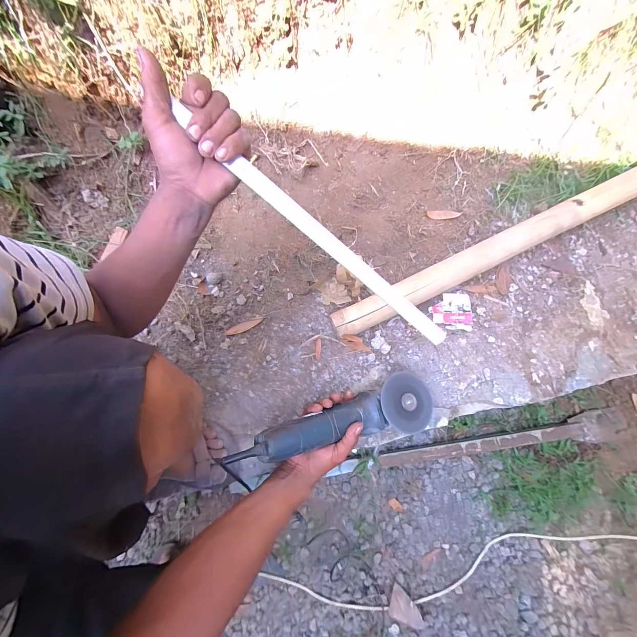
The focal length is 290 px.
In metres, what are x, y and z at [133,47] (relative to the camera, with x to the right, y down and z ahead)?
(-0.298, -0.435, 0.466)

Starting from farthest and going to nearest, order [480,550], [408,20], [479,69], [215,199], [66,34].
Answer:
1. [480,550]
2. [479,69]
3. [408,20]
4. [66,34]
5. [215,199]

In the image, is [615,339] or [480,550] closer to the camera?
[615,339]

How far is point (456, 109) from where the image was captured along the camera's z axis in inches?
24.54

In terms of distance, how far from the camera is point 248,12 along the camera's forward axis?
47.8 centimetres

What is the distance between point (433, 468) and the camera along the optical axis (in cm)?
94.8

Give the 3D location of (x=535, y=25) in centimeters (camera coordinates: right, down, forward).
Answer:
(38.1, -51.4, 50.9)

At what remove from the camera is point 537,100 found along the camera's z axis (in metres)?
0.597

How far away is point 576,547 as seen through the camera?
0.917 metres

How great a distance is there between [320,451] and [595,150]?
0.849m

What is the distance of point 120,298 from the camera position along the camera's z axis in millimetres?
378

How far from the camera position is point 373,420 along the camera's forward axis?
1.550 feet

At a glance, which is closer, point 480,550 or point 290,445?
point 290,445

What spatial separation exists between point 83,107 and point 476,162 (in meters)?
0.769

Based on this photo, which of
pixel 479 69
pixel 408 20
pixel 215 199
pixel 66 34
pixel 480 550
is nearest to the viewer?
pixel 215 199

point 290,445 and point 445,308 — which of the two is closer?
point 290,445

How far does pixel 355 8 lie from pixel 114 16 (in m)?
0.384

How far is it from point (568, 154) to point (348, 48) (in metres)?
0.532

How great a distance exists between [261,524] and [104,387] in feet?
1.022

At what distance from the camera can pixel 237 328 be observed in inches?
22.76

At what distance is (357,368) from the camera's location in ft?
1.856

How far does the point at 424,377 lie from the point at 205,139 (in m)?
0.508

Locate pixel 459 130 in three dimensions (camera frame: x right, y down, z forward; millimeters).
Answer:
(320, -428, 659)
